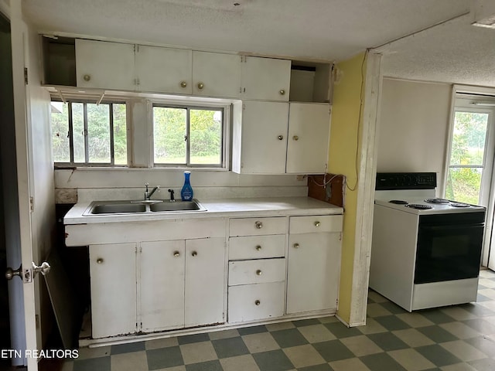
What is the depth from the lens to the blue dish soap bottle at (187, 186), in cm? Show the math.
Edges: (187, 171), (187, 201)
Real size across the view: about 25.2 cm
Apparent size = 201 - 171 = 30 px
Focal length: about 350 px
Depth = focal length * real size / apparent size = 350 * 25.2 / 30 = 294.0 cm
